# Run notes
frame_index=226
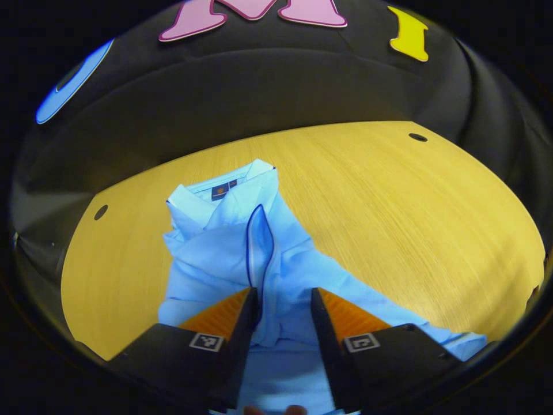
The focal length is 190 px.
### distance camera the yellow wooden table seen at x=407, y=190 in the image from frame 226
211 mm

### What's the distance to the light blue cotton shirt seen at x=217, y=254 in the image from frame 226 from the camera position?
165 mm

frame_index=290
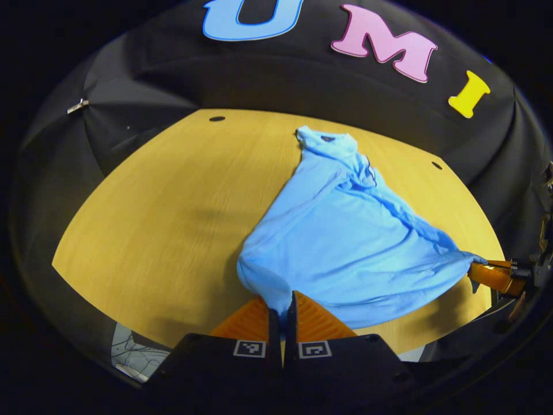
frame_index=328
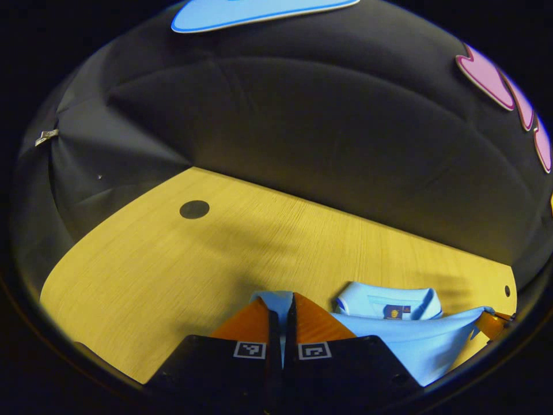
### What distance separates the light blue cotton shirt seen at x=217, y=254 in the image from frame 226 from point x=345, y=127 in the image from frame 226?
414 mm

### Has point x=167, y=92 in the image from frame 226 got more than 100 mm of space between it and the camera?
yes

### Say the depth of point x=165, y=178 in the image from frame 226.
332 mm

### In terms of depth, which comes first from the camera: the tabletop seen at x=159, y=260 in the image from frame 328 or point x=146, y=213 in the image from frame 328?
the tabletop seen at x=159, y=260 in the image from frame 328

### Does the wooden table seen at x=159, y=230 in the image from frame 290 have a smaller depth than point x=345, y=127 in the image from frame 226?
yes

